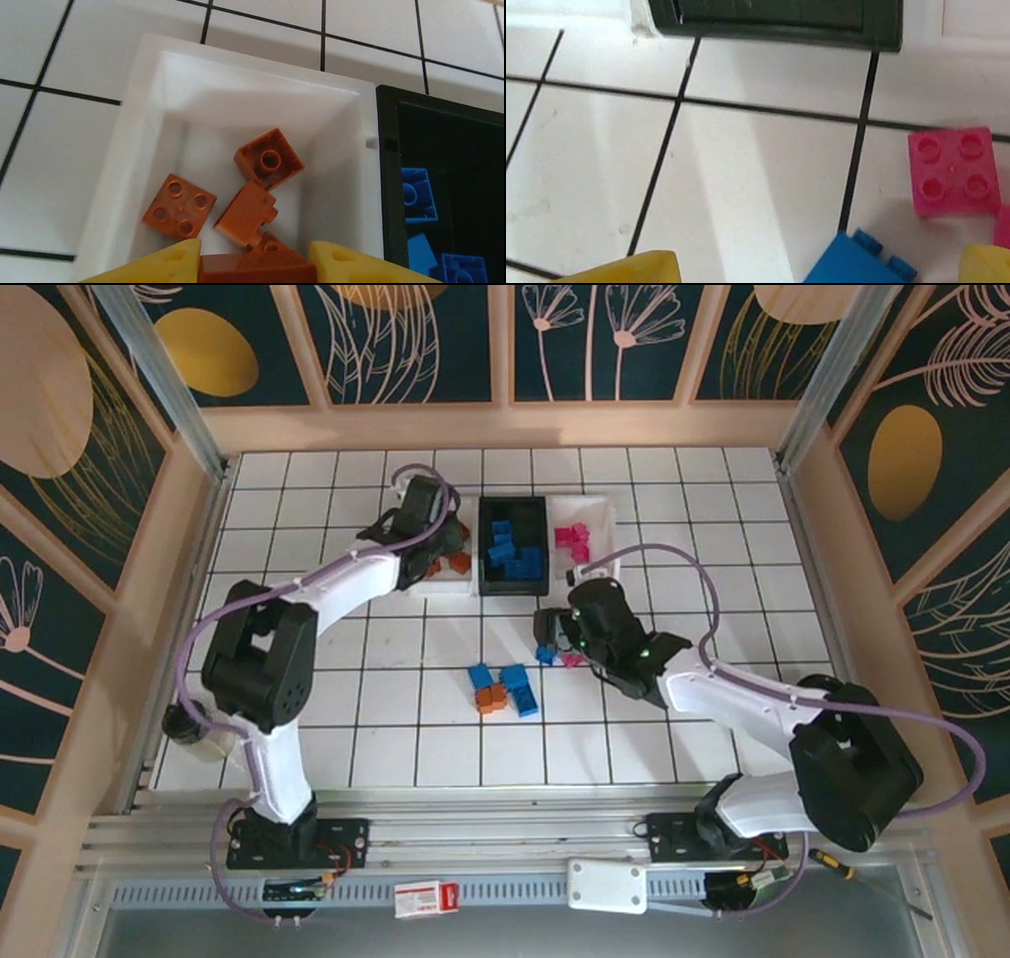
how far is the black bin @ (x=770, y=9) in front of gripper along the direction its pointing Answer: 13.9 centimetres
Q: in the tool frame, how should the end effector translate to align with the black bin @ (x=770, y=9)? Answer: 1.8 centimetres left; 1.3 centimetres up
